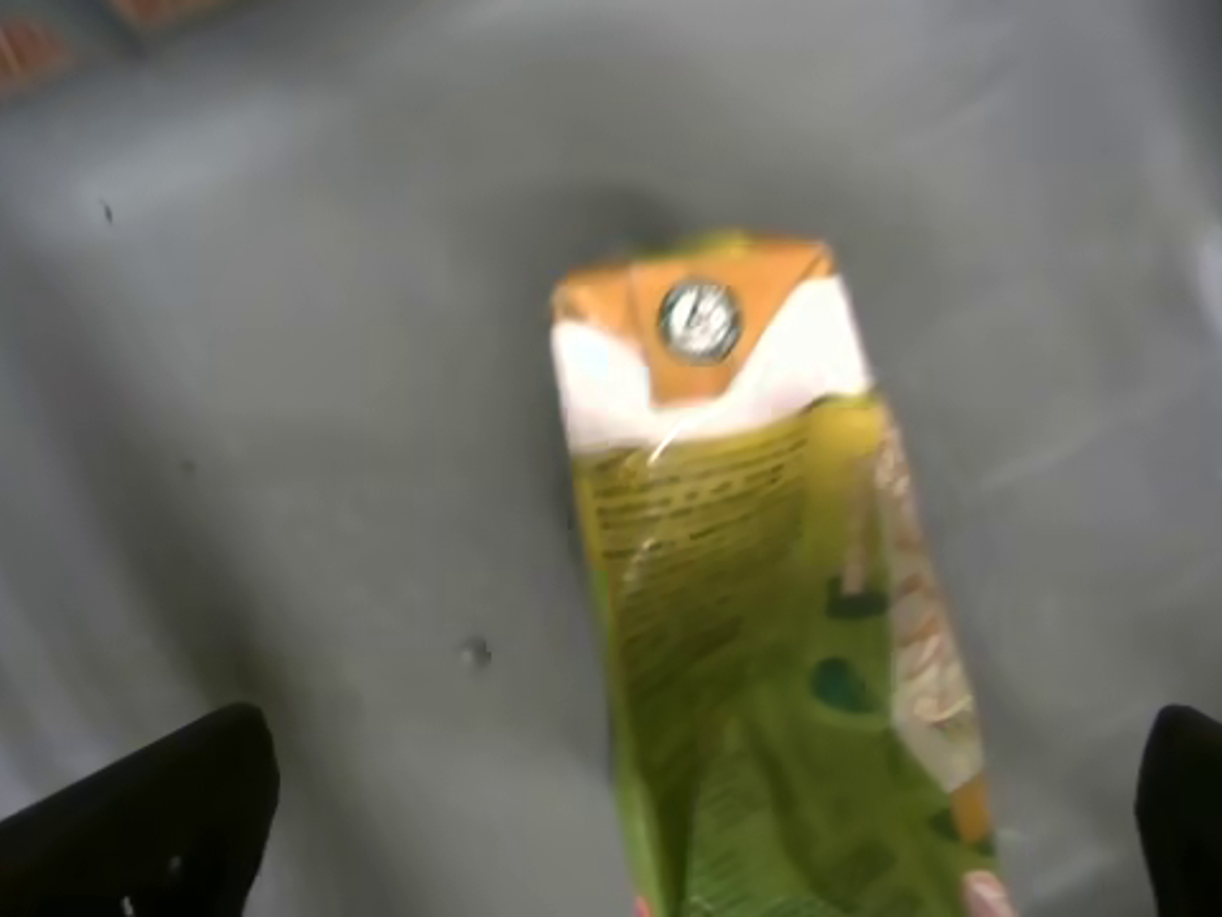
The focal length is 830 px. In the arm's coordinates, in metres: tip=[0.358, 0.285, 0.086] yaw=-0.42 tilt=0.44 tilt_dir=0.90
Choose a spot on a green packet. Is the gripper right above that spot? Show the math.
Green packet: at (800, 750)
Spot straight below the gripper: (675, 717)
Error right in the image: about 0.016 m
Error up in the image: about -0.005 m
Image right, in the arm's axes = (cos(yaw), sin(yaw)) = (cos(-0.42), sin(-0.42)) = (0.913, -0.408)
Image up, in the arm's axes = (-sin(yaw), cos(yaw)) = (0.408, 0.913)
Move = error right * image right + error up * image up = 0.016 * (0.913, -0.408) + (-0.005) * (0.408, 0.913) = (0.013, -0.011) m
New position = tip + move = (0.358, 0.285) + (0.013, -0.011) = (0.371, 0.274) m
Length of the move = sqrt(0.013^2 + (-0.011)^2) = 0.017 m
Lined up (within 0.02 m)? 0.017 < 0.02, so yes
